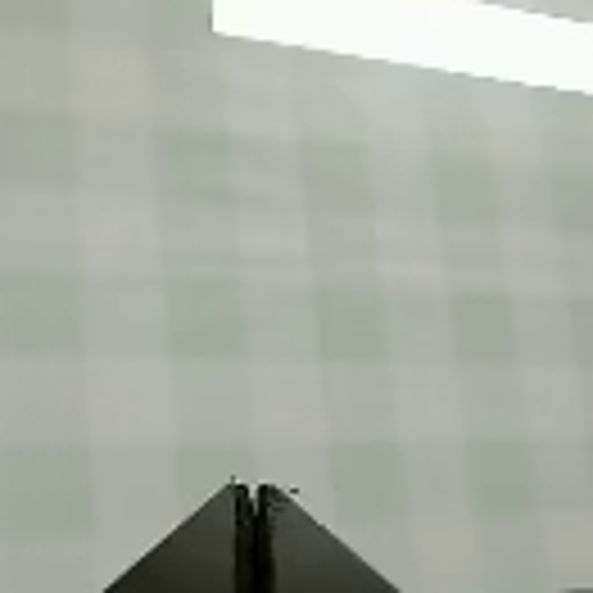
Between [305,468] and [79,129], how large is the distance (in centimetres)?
18.5

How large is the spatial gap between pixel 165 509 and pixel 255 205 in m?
0.15

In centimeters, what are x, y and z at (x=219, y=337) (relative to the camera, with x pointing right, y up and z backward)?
(-3.5, -1.8, -49.2)

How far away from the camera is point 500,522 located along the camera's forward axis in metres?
0.52

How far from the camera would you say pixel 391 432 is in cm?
51.4

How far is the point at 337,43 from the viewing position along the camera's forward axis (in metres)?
0.57

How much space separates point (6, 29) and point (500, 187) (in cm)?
26.6

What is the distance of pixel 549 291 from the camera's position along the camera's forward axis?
1.914ft

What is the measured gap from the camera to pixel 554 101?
24.76 inches

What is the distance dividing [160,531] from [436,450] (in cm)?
14.5

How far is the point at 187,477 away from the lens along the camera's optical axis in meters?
0.46

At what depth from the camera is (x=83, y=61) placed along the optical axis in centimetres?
50.9

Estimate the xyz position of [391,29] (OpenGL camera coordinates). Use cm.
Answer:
(5.1, 14.3, -59.4)

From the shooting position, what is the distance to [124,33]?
52.3cm

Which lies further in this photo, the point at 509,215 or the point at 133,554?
the point at 509,215

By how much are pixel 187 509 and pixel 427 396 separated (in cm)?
13.7

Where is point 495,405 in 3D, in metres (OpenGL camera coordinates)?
(0.100, -0.055, -0.546)

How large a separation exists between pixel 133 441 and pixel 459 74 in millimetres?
282

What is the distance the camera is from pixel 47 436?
0.44m
